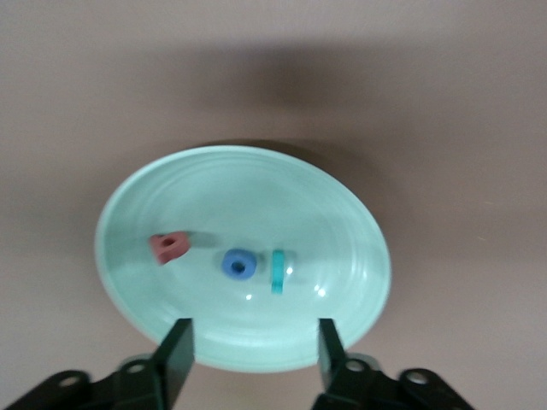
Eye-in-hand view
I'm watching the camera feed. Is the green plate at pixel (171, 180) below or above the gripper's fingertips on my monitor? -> above
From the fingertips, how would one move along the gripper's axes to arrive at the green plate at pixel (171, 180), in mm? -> 57 to the left, 76 up and 54 forward
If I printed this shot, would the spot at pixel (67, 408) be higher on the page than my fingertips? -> no
